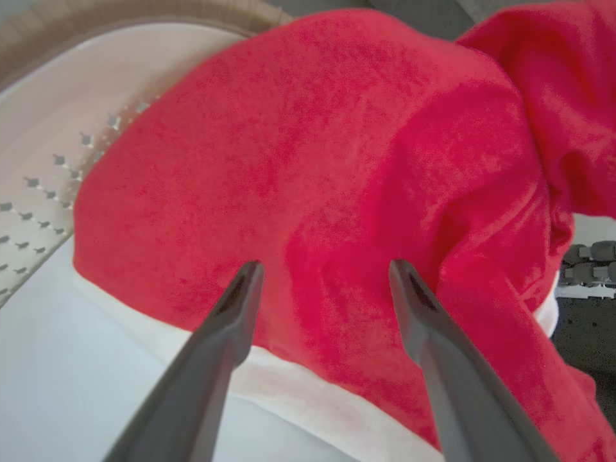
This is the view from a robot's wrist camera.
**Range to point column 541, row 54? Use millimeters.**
100 mm

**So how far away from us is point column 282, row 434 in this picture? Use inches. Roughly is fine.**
7 in

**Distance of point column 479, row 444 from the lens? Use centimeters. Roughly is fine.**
5 cm

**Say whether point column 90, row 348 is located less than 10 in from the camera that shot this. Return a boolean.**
true

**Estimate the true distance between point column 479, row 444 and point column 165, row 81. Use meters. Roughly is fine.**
0.15 m

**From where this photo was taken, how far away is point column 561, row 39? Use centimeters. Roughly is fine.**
9 cm

